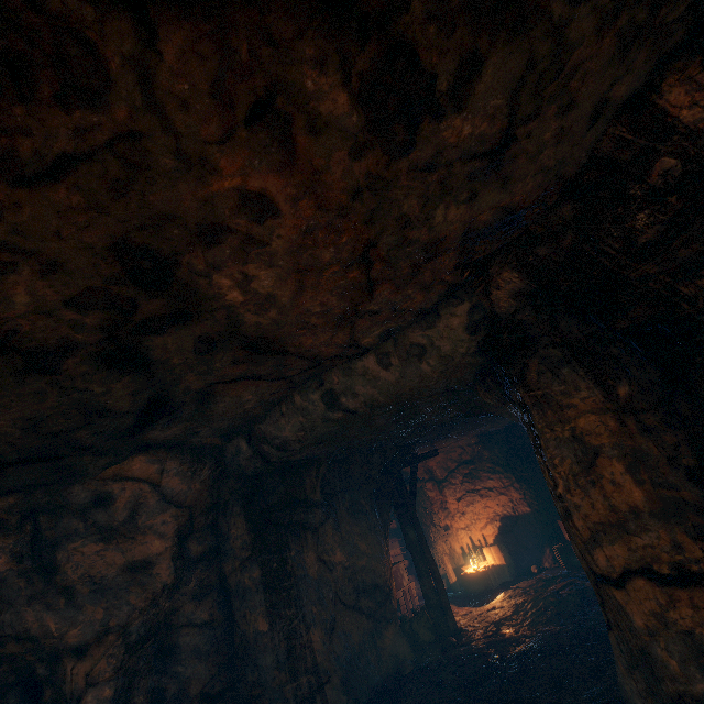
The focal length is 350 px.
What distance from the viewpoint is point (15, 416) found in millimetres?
3420

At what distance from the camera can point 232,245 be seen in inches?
120

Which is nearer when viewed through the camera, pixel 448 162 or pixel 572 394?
pixel 448 162

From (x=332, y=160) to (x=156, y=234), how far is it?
145cm

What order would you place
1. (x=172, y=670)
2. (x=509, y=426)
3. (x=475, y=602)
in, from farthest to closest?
(x=509, y=426), (x=475, y=602), (x=172, y=670)

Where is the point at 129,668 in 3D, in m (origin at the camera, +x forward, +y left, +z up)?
(5.32, 3.37, -4.78)

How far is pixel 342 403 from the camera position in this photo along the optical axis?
591 centimetres

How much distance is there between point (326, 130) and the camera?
2396 millimetres

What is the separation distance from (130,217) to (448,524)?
14709 mm

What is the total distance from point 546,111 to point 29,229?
3.71 m

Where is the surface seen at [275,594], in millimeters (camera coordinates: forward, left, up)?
(6301, 1368, -4342)

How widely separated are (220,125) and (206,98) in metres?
0.17

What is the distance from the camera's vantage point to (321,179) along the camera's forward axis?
272 cm

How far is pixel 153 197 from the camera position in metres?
2.38

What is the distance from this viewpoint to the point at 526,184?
3.32m

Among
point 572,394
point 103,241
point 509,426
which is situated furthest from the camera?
point 509,426

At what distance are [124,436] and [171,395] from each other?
1.01 meters

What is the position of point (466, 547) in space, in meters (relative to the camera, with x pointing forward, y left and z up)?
(13.38, -4.37, -7.42)

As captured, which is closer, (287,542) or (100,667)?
(100,667)

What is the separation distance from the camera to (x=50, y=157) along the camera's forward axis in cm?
191

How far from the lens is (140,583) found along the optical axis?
582cm

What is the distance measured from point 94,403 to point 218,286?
6.72 feet

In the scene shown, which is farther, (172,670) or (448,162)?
(172,670)
